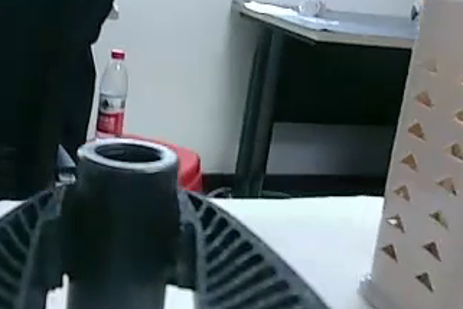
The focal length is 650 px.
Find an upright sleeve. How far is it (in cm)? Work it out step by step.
Location: (123, 250)
Opposite edges: (69, 243), (177, 252)
Size in the image = sqrt((177 - 69)**2 + (252 - 243)**2) = 108 px
Physical size ~ 2.0 cm
Distance from the camera = focal length * physical size / size in the image = 650 * 2.0 / 108 = 12.0 cm
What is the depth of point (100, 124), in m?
1.315
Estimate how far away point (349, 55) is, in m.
1.819
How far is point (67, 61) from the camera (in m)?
0.687
